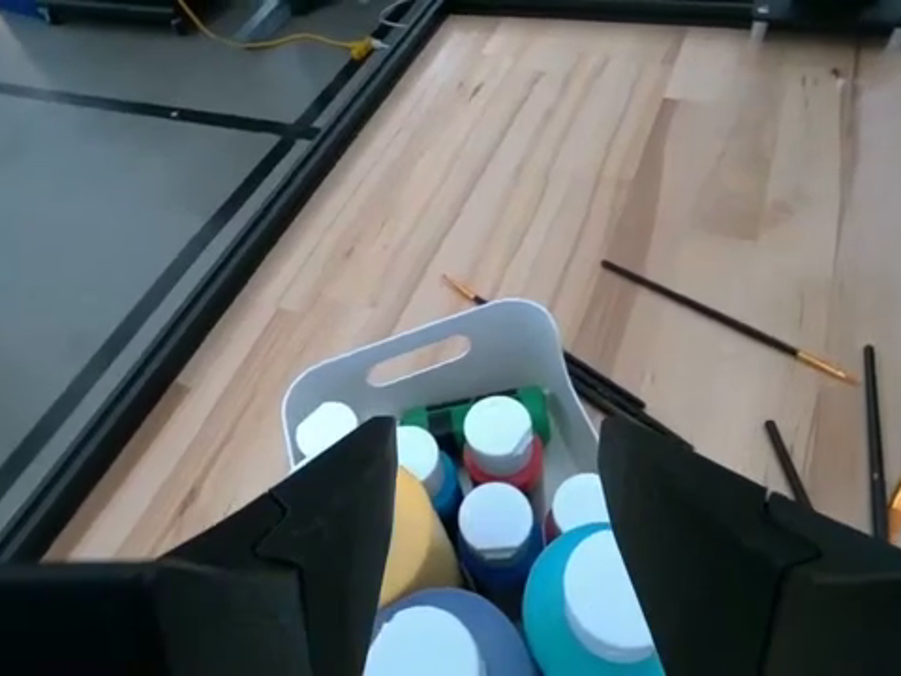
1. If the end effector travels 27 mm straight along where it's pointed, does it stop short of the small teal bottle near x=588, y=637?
No.
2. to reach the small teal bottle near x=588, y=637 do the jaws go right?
Yes.
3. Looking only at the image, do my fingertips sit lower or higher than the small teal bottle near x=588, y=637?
Higher.
